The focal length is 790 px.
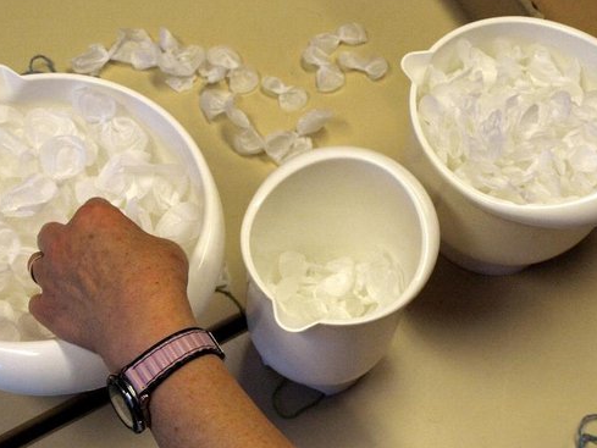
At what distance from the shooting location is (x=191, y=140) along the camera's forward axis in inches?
22.6

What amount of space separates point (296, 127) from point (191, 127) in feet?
0.33

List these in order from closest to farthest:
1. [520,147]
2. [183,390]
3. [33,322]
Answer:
[183,390] → [33,322] → [520,147]

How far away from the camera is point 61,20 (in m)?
0.81

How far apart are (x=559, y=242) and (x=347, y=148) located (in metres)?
0.18

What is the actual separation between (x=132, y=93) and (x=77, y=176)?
0.08 m

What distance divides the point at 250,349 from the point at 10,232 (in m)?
0.21

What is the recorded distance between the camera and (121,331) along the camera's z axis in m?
0.45

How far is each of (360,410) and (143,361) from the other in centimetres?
24

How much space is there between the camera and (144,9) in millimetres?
823

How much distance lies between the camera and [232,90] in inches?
30.3

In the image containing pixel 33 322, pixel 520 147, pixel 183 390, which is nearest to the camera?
pixel 183 390

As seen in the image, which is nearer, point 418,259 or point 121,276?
point 121,276

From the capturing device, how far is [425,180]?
624 mm

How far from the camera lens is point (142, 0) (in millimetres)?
829

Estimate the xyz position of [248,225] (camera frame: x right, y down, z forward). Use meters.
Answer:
(-0.04, 0.00, 0.56)

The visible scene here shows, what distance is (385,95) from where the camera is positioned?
0.78m

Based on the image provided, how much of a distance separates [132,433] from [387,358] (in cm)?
21

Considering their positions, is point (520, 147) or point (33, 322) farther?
point (520, 147)

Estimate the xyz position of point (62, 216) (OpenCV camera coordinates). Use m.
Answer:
(-0.17, -0.01, 0.58)

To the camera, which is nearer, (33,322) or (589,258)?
(33,322)

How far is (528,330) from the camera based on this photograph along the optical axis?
677 mm

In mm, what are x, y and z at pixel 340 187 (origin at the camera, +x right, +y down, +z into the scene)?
(32, -29, 618)
